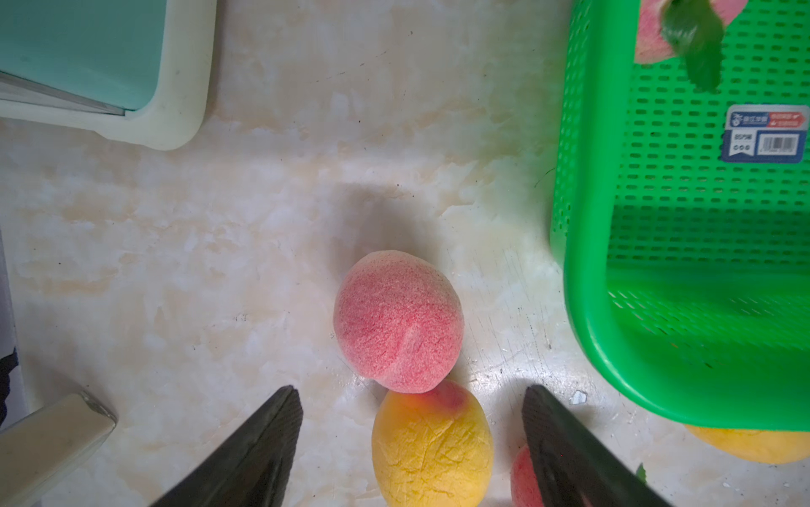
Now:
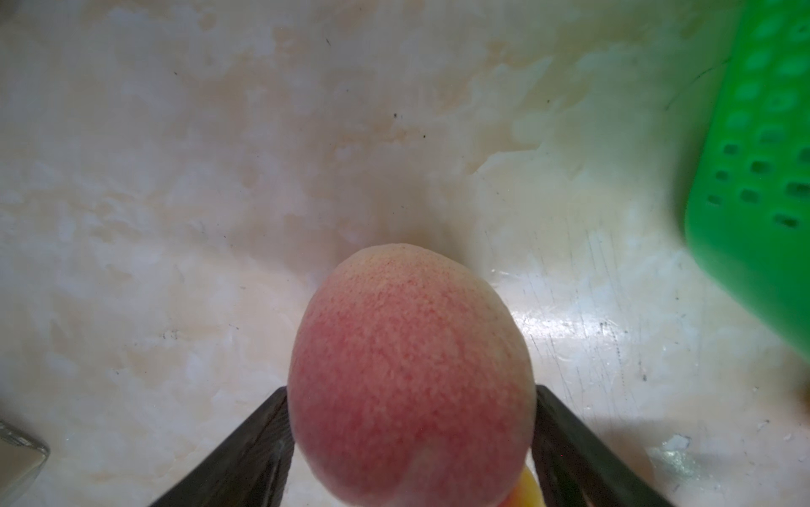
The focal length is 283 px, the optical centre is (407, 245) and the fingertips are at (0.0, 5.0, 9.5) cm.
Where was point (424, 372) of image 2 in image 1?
[410, 294]
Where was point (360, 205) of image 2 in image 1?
[376, 232]
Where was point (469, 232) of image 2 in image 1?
[438, 249]
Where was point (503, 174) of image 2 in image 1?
[455, 217]
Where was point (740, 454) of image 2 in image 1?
[620, 405]
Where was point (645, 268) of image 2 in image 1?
[538, 272]
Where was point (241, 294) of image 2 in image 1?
[295, 288]
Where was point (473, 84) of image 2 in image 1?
[438, 171]
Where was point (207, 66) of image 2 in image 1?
[299, 157]
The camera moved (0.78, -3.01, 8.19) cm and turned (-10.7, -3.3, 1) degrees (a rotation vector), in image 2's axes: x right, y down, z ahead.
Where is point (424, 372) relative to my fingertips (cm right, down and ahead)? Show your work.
In image 1: (410, 294)
Lens distortion: small
Corrected for the turn = (410, 294) rotated by (10.7, 3.3, -1) degrees = (427, 241)
Parallax in y = 241 - 372 = -131 px
Pixels from centre = 241 - 245 = -4 px
Depth = (focal length * move down - pixels from centre * move ahead) / parallax = (283 * (-3.01) - (-4) * 8.19) / (-131) = (-851.83 - (-32.76)) / (-131) = -819.07 / (-131) = 6.3 cm
Right of the camera ≈ 0.4 cm
Down from the camera ≈ 2.6 cm
From the fingertips = (right, down, depth) - fingertips = (0.4, 2.6, 6.3) - (0.0, 5.0, 9.5) = (0.4, -2.4, -3.2) cm
Would the fingertips close on that exact spot? no
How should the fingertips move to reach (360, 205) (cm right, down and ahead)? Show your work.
In image 1: (376, 232)
Lens distortion: small
Corrected for the turn = (376, 232) rotated by (10.7, 3.3, -1) degrees = (391, 179)
Parallax in x = 391 - 360 = 31 px
Pixels from centre = 391 - 407 = -16 px
Depth = (focal length * move right - pixels from centre * move ahead) / parallax = (283 * 0.78 - (-16) * 8.19) / 31 = (220.74 - (-131.04)) / 31 = 351.78 / 31 = 11.3 cm
Right of the camera = (x - centre x) * depth / focal length = (360 - 407) * 11.3 / 283 = -1.9 cm
Down from the camera = (y - centre y) * depth / focal length = (205 - 245) * 11.3 / 283 = -1.6 cm
From the fingertips = (right, down, depth) - fingertips = (-1.9, -1.6, 11.3) - (0.0, 5.0, 9.5) = (-1.9, -6.6, 1.8) cm
Would the fingertips close on that exact spot? no
